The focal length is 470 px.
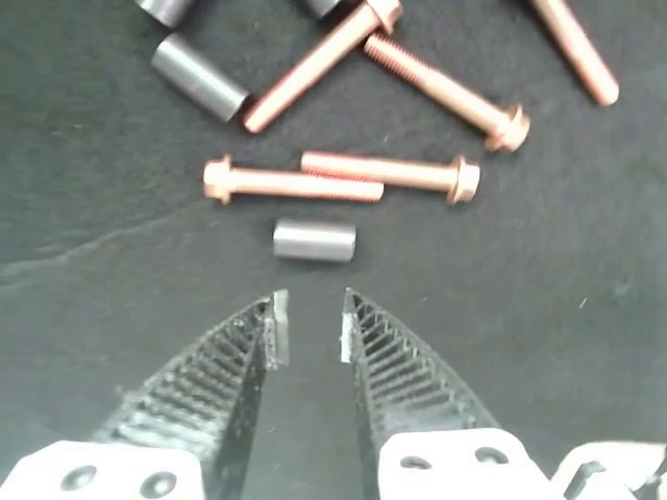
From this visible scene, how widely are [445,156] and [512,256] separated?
0.053 metres

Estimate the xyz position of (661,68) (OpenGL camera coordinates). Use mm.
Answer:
(129, 66, -179)

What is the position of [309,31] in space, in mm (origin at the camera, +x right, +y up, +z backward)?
(-5, 75, -171)

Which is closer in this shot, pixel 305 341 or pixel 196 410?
pixel 196 410

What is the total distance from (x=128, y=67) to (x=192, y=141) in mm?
33

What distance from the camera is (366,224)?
19.6 centimetres

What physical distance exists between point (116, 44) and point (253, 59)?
49 mm

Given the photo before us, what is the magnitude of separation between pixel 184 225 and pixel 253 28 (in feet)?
0.263

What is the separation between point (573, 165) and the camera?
191mm

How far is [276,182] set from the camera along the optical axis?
187mm

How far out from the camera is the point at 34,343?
0.694 ft

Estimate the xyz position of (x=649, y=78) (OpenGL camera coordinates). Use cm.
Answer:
(12.5, 6.2, -18.1)

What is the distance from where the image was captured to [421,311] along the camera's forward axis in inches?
8.32

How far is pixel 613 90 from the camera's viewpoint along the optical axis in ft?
0.595

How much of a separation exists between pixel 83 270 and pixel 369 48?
146mm

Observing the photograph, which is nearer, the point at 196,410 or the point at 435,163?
the point at 196,410

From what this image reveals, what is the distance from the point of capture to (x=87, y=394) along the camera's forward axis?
0.222 m

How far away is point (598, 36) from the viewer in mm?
176

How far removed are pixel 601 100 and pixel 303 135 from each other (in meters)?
0.116

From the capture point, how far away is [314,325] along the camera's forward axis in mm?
211

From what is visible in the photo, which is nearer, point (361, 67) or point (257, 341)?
point (257, 341)
